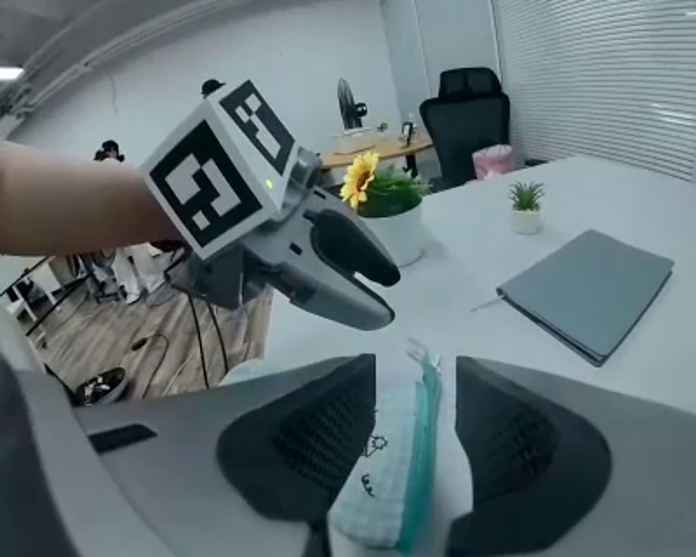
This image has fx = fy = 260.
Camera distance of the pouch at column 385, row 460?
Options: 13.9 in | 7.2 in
7.2 in

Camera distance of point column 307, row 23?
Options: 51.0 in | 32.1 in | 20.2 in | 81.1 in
81.1 in

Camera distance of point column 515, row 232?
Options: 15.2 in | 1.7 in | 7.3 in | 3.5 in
15.2 in

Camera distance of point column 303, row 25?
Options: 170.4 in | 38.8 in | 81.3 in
81.3 in

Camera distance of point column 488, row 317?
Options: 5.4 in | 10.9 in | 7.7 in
10.9 in

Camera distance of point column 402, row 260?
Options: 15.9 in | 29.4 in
15.9 in

